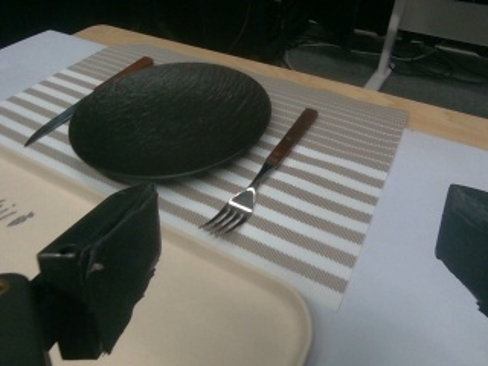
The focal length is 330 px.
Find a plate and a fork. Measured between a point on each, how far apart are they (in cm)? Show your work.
Plate: at (176, 118), depth ≈ 36.7 cm
Fork: at (237, 209), depth ≈ 28.6 cm
Offset across the image ≈ 12.0 cm
Depth offset = 36.7 - 28.6 = 8.1 cm
Total distance = sqrt(offset across the image^2 + depth offset^2) = sqrt(12.0^2 + 8.1^2) = 14.5 cm
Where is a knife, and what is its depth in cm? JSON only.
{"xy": [145, 63], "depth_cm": 45.6}
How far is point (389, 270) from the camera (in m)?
0.246
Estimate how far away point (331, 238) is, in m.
0.266
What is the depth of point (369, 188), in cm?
30.5
